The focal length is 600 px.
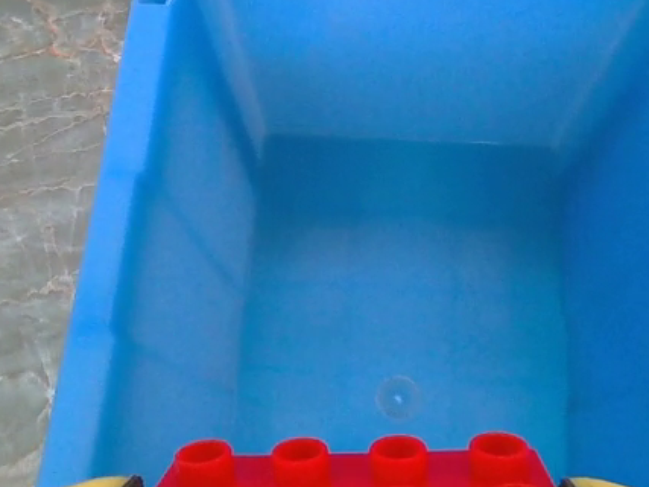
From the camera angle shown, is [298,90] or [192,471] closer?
[192,471]

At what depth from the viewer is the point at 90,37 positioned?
291 mm

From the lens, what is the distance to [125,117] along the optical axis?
14.3cm

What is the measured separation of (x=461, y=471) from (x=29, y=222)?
0.231 metres

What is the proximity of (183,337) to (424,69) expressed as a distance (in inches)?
4.91

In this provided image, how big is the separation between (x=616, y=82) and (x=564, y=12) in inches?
1.23

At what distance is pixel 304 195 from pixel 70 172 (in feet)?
0.344

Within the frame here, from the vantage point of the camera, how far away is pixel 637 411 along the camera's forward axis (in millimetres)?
161

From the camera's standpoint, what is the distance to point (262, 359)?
22.9cm

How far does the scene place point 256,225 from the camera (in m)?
0.246

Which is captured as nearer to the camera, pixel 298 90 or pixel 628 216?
pixel 628 216

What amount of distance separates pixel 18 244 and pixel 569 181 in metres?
0.229

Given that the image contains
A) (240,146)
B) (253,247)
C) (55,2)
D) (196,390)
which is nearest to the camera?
(196,390)

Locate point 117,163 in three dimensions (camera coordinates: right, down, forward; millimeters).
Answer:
(-47, -18, 139)

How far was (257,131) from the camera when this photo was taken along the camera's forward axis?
0.807 ft

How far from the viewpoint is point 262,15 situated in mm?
194

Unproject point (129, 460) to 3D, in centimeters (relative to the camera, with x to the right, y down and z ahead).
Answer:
(-4.4, 4.9, 13.2)

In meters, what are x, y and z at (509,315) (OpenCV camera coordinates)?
(0.073, 0.028, 0.229)

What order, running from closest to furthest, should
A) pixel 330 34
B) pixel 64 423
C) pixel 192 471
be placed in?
1. pixel 192 471
2. pixel 64 423
3. pixel 330 34

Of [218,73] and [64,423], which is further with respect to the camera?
[218,73]

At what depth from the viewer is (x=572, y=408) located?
8.30 inches

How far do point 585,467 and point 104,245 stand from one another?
16.8 cm

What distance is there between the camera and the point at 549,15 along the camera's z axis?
18.2 cm
